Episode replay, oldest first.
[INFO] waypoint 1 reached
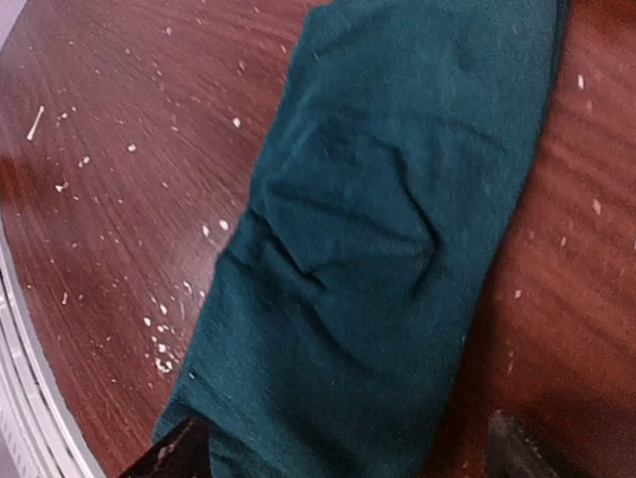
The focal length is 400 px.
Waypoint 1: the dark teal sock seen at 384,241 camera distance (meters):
0.103
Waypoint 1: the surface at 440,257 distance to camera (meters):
0.100
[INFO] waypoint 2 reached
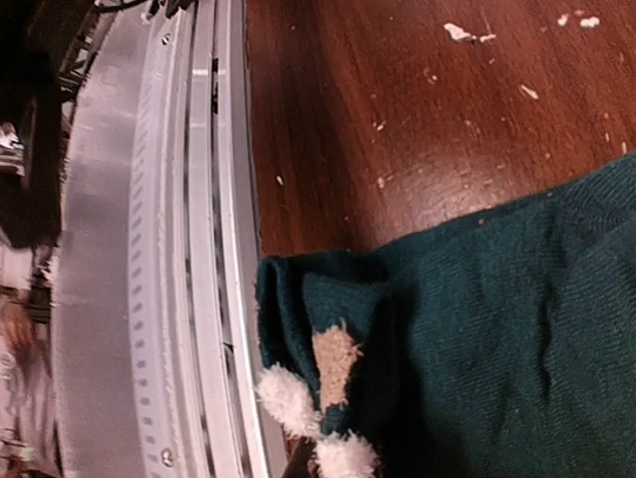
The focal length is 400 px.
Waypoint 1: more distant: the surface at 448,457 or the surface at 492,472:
surface at 448,457
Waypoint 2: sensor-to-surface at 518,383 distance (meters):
0.067
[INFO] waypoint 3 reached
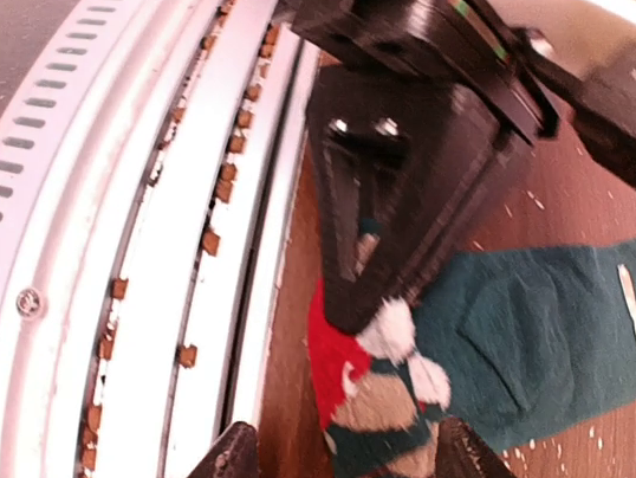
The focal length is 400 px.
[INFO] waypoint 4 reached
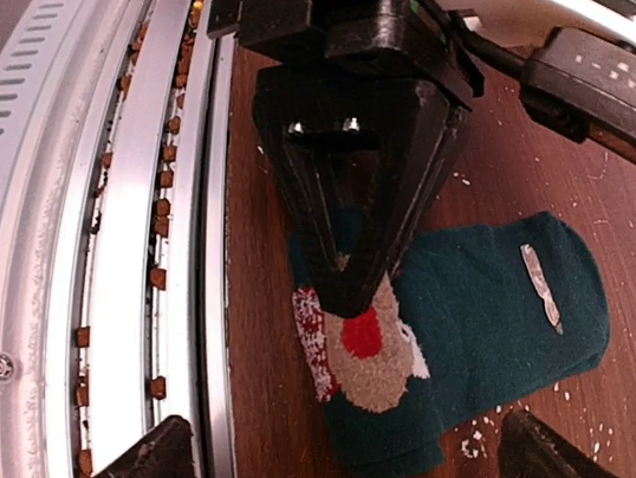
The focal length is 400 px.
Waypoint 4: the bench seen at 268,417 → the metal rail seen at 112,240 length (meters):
0.092
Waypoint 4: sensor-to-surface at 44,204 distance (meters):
0.143
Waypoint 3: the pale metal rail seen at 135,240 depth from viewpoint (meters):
0.140
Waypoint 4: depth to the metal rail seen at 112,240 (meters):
0.149
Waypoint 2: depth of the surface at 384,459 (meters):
0.075
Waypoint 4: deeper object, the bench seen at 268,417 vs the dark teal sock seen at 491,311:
dark teal sock
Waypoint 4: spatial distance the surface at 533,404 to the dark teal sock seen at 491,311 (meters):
0.054
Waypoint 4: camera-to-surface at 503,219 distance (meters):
0.203
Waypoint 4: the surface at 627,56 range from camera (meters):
0.071
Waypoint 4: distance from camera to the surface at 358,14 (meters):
0.086
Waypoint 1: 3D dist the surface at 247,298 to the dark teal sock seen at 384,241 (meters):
0.046
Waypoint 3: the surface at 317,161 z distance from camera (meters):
0.134
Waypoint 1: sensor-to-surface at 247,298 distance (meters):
0.121
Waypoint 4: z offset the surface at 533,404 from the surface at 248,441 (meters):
0.032
